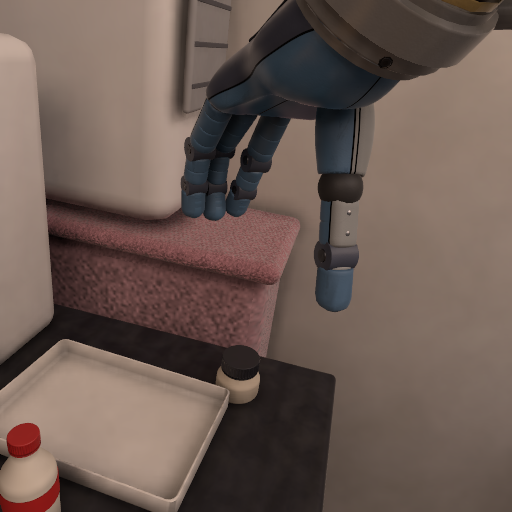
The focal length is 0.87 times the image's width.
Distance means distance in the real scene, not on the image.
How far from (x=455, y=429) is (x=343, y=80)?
1222mm

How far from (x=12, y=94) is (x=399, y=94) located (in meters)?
0.67

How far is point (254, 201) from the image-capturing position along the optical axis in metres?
1.02

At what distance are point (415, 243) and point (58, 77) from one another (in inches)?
30.14

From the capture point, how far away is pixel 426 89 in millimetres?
853

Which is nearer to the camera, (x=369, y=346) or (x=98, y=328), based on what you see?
(x=98, y=328)

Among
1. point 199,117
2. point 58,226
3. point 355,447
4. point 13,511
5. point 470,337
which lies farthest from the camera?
point 355,447

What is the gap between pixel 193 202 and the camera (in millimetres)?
253

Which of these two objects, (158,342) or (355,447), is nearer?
(158,342)

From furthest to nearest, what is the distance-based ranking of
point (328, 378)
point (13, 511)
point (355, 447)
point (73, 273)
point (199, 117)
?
point (355, 447) > point (73, 273) > point (328, 378) > point (13, 511) > point (199, 117)

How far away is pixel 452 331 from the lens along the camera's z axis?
104.0 cm

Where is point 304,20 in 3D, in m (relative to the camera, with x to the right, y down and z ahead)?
(0.014, -0.070, 0.134)

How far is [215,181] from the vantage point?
0.26 metres

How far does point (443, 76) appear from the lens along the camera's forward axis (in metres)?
0.84

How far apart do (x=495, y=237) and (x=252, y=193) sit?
2.746 ft

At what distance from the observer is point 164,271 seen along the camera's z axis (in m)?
0.85

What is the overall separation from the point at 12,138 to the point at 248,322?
491mm

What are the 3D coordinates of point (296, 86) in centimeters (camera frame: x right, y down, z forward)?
(1.3, -5.6, 14.8)

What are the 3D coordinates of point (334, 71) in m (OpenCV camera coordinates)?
(0.024, -0.057, 0.139)

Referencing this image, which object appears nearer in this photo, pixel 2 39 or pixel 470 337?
pixel 2 39

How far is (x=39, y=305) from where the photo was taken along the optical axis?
72.2 centimetres

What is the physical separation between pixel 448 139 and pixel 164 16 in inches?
22.41

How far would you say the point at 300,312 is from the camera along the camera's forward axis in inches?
43.75
